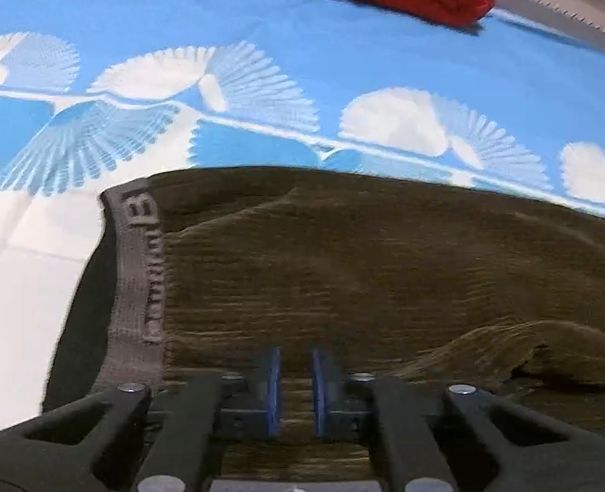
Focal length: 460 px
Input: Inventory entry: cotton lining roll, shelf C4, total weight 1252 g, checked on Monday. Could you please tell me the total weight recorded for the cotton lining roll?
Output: 1252 g
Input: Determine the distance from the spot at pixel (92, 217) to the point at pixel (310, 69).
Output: around 13.9 in
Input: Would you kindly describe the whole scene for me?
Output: A dark brown ribbed piece of fabric with a greyish lettered band along its left edge lies on a blue and white patterned cloth. Part of a red object is visible at the top edge. The black jaws of a gripper, with blue inner edges, reach in from the bottom.
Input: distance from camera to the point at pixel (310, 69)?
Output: around 22.5 in
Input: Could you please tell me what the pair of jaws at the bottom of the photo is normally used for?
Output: Gripping and picking up objects
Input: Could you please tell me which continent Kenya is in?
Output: Kenya is in Africa.
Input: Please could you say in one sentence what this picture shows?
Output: It shows a gripper above a brown ribbed fabric item lying on a blue and white patterned cloth.
